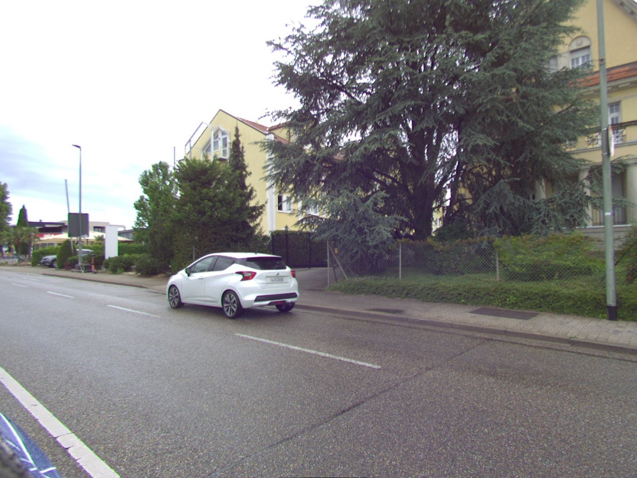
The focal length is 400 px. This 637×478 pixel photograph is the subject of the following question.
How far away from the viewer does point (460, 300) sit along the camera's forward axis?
976cm

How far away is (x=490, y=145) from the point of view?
410 inches

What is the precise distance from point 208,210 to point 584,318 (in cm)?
1534

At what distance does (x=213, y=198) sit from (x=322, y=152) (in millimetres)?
9102

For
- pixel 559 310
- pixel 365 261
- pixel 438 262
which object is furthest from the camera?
pixel 365 261

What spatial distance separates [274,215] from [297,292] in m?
26.3

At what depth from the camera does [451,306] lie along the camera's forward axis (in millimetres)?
9560

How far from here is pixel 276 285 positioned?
789cm

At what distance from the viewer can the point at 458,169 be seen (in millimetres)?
13932

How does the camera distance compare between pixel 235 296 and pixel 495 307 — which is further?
pixel 495 307

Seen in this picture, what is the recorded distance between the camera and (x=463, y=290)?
32.0 feet

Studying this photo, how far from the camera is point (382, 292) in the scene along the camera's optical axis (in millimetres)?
11386

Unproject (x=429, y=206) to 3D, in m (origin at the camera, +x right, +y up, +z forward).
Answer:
(4.43, 1.25, 15.75)

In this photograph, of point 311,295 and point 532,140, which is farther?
point 532,140

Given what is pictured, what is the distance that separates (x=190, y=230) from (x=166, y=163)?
3121 centimetres

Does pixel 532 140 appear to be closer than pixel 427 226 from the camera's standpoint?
Yes

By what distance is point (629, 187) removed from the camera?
18.1 meters

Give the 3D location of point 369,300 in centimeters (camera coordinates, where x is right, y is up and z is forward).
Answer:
(142, -166, 1103)

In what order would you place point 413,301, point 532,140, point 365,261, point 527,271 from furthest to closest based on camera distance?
point 365,261 > point 532,140 > point 413,301 > point 527,271

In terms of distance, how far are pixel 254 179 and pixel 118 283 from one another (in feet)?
60.5

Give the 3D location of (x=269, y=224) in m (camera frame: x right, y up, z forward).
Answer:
(-4.14, 1.24, 34.08)

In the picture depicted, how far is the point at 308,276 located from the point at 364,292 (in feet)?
12.8

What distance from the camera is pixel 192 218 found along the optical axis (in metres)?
18.3
